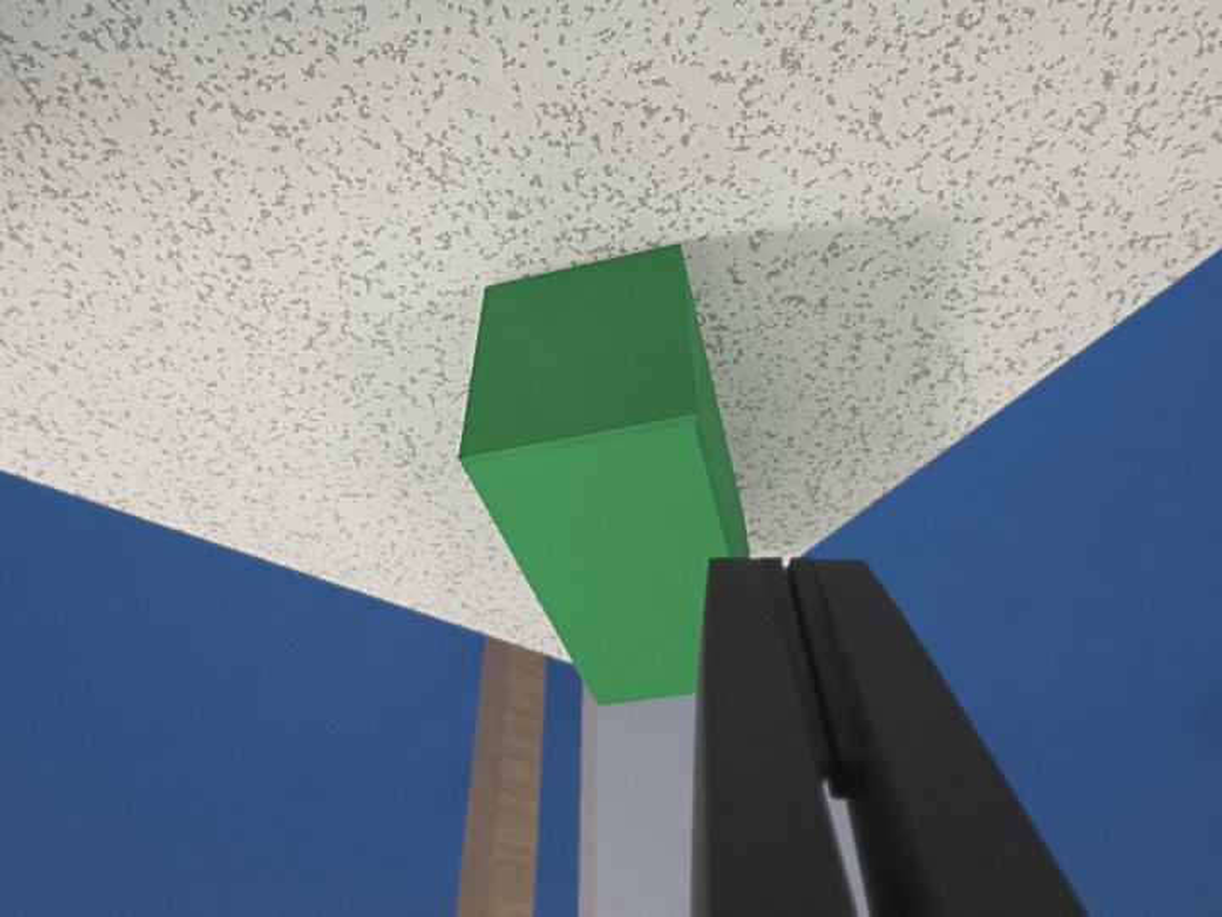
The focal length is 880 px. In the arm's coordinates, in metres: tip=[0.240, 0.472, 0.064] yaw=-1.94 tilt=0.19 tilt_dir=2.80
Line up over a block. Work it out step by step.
Block: at (606, 462)
Spot straight below the gripper: (690, 36)
Error right in the picture ≈ -0.017 m
Error up in the picture ≈ -0.066 m
Picture right, in the arm's axes = (cos(yaw), sin(yaw)) = (cos(-1.94), sin(-1.94)) = (-0.361, -0.933)
Picture up, in the arm's axes = (-sin(yaw), cos(yaw)) = (0.933, -0.361)
Move = error right × picture right + error up × picture up = -0.017 × (-0.361, -0.933) + (-0.066) × (0.933, -0.361) = (-0.055, 0.040) m
Target = tip + move = (0.240, 0.472) + (-0.055, 0.040) = (0.185, 0.512) m
Length of the move = √((-0.055)² + 0.040²) = 0.068 m
Lined up to begin with (within 0.02 m)? 0.068 ≥ 0.02, so no
